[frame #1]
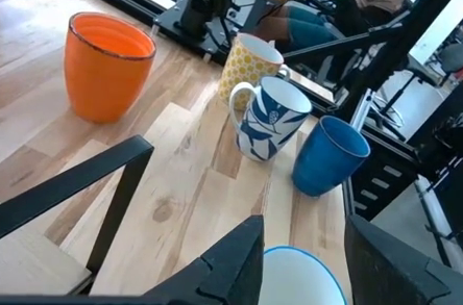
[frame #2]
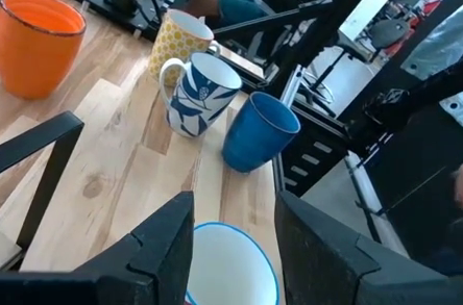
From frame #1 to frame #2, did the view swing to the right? Yes
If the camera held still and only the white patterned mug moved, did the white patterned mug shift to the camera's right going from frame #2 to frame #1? Yes
